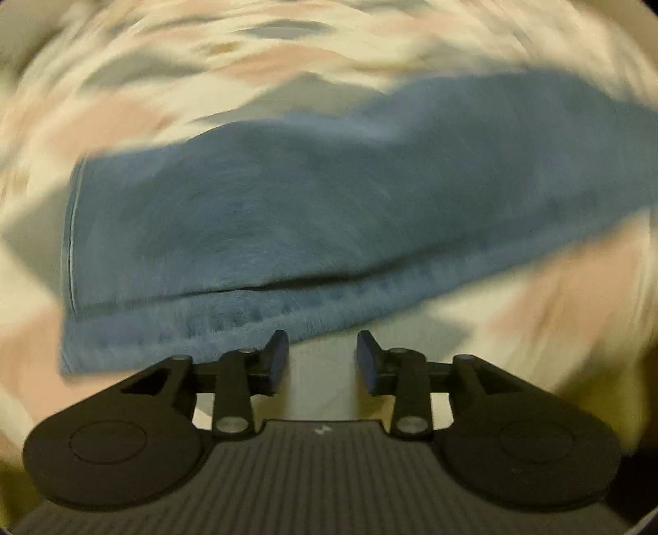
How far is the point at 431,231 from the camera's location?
0.697 ft

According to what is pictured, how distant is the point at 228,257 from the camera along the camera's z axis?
0.211m

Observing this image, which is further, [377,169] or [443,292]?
[377,169]

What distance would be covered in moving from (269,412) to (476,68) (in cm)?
44.7

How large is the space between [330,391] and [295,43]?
1.511ft

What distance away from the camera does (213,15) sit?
464 millimetres

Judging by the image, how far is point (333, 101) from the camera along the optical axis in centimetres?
28.6

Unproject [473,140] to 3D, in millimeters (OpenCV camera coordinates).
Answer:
(133, -110, 237)

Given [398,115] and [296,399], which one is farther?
[398,115]

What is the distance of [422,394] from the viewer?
7.2 cm

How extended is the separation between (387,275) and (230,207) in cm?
12.5

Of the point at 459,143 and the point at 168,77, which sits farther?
the point at 168,77

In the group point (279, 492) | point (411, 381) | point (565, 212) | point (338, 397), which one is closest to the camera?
point (279, 492)

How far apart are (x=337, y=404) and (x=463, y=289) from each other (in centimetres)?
10.9

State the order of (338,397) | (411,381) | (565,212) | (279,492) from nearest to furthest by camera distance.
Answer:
(279,492), (411,381), (338,397), (565,212)

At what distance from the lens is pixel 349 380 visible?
0.172m

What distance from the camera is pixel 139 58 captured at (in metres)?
0.326

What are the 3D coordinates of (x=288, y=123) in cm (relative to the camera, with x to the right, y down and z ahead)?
(-3.2, -12.3, 24.8)

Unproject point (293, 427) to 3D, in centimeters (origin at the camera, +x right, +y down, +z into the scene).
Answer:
(-0.7, 3.7, 6.3)

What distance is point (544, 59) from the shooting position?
35.1cm

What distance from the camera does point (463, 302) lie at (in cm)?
18.4

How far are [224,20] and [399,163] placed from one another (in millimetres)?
511

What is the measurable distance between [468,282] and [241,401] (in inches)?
6.67
